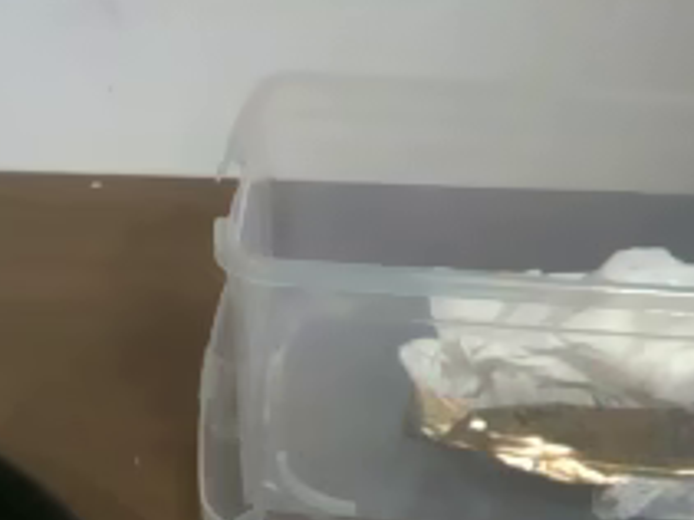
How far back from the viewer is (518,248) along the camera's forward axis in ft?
1.68

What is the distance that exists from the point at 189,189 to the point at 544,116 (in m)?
0.22

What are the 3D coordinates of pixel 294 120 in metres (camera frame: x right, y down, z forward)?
(-0.024, -0.061, 0.469)

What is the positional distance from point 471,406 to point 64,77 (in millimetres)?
366

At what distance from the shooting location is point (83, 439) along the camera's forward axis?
402 millimetres

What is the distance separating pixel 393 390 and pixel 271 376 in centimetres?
3.8

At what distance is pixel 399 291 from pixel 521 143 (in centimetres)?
20.6

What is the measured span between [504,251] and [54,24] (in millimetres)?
280

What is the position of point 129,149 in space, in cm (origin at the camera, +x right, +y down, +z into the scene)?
(-12.9, -6.5, 62.6)

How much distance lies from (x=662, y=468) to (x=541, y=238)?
0.17 m

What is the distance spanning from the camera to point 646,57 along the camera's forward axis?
61.4 centimetres

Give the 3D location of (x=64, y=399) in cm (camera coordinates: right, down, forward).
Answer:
(-11.5, 5.7, 42.3)

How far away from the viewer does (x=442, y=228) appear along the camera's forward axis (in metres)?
0.51

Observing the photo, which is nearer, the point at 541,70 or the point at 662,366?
the point at 662,366

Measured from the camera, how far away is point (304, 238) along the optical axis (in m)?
0.51

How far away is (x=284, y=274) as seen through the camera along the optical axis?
11.88 inches

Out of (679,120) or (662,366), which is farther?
(679,120)

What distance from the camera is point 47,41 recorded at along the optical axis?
59.3 cm

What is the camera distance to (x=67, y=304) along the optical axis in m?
0.49

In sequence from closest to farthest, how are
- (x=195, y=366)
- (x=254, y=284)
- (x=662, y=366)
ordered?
1. (x=254, y=284)
2. (x=662, y=366)
3. (x=195, y=366)

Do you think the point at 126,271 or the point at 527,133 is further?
the point at 126,271

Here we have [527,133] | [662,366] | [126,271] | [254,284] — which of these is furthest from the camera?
[126,271]

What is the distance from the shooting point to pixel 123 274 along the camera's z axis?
0.52m
